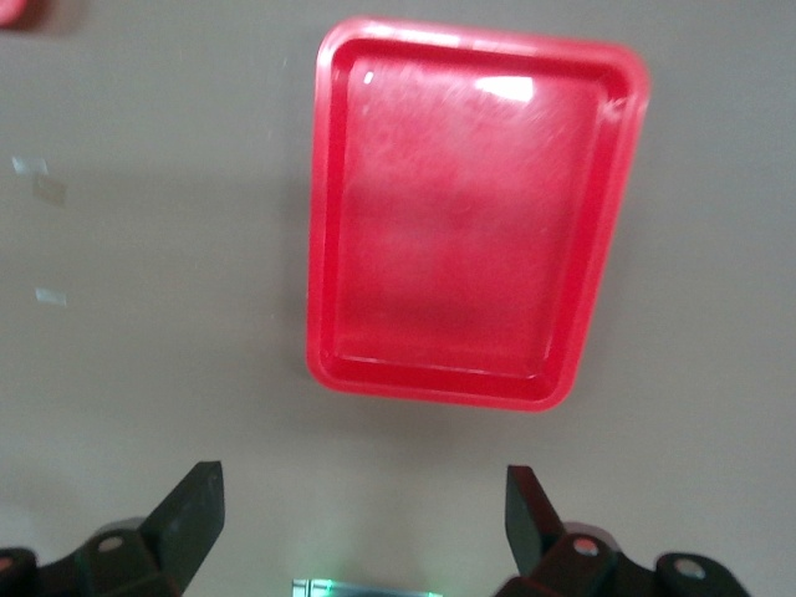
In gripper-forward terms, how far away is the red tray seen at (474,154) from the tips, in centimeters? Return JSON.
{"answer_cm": 28.3}

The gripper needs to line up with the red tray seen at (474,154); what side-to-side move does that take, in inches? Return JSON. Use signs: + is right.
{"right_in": 3.1}

